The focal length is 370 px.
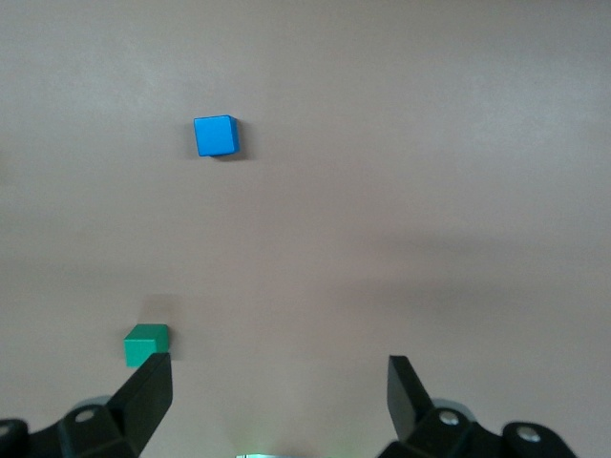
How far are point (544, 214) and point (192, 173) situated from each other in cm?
54.5

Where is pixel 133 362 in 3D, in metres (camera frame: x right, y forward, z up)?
(-0.271, 0.568, -0.204)

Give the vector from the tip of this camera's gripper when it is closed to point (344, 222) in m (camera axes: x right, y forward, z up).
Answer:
(0.066, 0.404, 0.072)

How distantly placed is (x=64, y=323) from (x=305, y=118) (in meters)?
0.505

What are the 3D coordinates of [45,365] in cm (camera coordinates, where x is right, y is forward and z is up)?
(-43.8, 61.0, -22.6)

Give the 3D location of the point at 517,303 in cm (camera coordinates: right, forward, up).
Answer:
(34.8, 60.7, -12.2)

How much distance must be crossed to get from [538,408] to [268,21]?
780mm

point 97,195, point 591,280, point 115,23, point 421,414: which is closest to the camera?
point 421,414

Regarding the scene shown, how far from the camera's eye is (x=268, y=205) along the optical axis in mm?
558

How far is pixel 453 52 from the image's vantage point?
51.6 cm

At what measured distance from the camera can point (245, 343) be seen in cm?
61.1

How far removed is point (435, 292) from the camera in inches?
23.57

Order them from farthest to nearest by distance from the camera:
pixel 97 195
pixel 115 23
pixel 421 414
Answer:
pixel 97 195, pixel 115 23, pixel 421 414

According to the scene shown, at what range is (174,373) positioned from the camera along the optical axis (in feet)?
2.036

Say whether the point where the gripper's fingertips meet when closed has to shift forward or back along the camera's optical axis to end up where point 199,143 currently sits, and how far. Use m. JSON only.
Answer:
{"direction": "forward", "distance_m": 0.322}

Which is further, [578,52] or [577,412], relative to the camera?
[577,412]

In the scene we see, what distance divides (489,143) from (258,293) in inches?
16.54

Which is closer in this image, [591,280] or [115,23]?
[115,23]

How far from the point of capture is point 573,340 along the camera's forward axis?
626 mm

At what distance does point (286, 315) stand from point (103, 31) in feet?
1.595

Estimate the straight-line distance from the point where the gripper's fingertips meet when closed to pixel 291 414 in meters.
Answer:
0.550

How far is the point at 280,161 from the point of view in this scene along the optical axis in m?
0.544

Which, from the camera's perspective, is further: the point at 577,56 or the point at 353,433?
the point at 353,433

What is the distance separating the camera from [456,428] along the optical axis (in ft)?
0.327

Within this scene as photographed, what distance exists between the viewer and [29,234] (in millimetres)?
558

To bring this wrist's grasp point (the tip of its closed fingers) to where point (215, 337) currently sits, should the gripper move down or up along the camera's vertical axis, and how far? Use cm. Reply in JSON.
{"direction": "down", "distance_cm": 11.6}

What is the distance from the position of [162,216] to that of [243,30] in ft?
0.952
